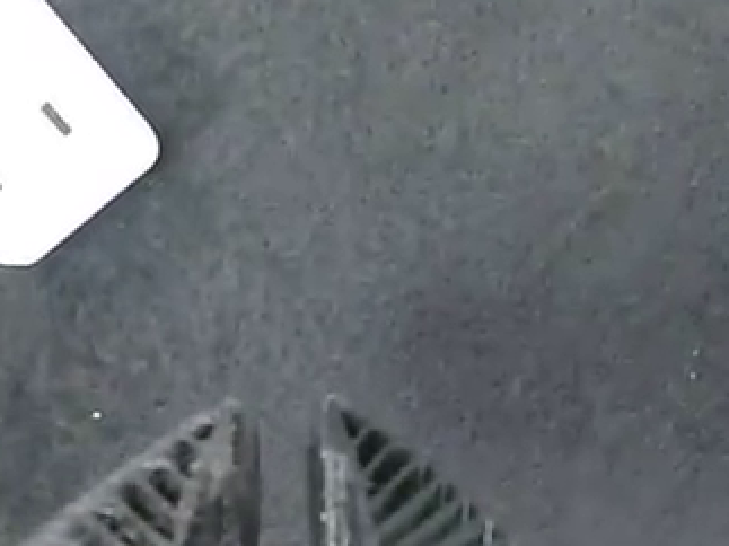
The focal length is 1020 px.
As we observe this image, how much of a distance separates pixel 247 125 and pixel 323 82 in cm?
1.3

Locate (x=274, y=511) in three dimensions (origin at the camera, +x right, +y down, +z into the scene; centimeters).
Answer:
(-1.4, 3.7, 16.0)

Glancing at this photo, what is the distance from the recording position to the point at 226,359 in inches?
6.23

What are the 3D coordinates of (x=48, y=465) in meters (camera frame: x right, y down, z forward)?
(-0.049, 0.030, 0.157)

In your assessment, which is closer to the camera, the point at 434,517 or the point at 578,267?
the point at 434,517

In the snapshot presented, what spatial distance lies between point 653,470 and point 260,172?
0.255 ft

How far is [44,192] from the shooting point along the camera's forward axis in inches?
5.74

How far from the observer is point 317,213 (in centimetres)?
15.8

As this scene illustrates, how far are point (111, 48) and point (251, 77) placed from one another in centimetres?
2.2

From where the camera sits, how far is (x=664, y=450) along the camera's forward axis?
16.3 centimetres

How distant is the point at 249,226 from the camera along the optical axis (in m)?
0.158

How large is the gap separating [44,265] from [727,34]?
4.37 inches

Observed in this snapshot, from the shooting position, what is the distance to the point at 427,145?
0.522 ft

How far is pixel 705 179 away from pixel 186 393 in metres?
0.087

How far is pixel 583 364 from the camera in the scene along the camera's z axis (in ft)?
0.531

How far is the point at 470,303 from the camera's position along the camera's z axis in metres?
0.160

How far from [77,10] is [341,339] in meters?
0.064

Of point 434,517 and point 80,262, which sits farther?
point 80,262

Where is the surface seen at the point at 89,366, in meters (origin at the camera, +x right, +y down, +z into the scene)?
(-0.043, 0.014, 0.157)

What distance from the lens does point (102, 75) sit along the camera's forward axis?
148mm

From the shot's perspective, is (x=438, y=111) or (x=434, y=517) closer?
(x=434, y=517)
